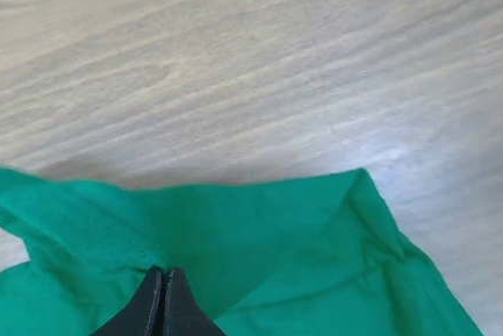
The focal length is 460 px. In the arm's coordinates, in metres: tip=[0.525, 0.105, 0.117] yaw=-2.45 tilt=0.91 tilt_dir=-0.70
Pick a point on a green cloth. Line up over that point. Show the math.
Green cloth: pixel (301, 267)
Going straight down, the gripper lands at: (214, 257)
Offset right in the image ≈ 0.045 m
Offset up in the image ≈ -0.005 m
Image right, in the arm's axes = (cos(yaw), sin(yaw)) = (cos(-2.45), sin(-2.45)) = (-0.770, -0.638)
Image up, in the arm's axes = (-sin(yaw), cos(yaw)) = (0.638, -0.770)
Move = offset right × image right + offset up × image up = 0.045 × (-0.770, -0.638) + (-0.005) × (0.638, -0.770) = (-0.038, -0.025) m
New position = tip + move = (0.525, 0.105) + (-0.038, -0.025) = (0.487, 0.080) m
Distance to move = √((-0.038)² + (-0.025)²) = 0.045 m
Lined up before moving (within 0.02 m)? 0.045 ≥ 0.02, so no
